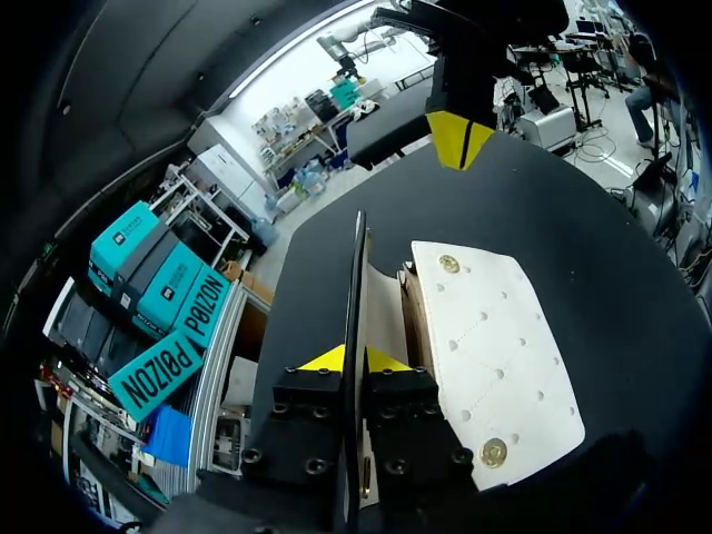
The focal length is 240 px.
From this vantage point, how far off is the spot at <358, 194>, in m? That's 0.661 metres.
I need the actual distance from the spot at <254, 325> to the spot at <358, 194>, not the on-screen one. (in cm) Just about 79.2 centimetres.
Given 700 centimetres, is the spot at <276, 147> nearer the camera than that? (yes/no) yes
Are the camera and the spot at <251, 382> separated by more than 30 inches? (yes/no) yes
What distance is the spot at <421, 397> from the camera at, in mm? About 74 millimetres.
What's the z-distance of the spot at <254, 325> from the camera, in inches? Maybe 40.6 inches.
